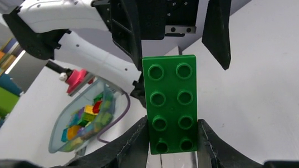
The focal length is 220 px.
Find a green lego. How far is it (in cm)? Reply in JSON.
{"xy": [170, 104], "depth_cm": 13.2}
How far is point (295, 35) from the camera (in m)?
0.490
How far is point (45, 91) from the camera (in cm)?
173.7
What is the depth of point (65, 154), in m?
0.957
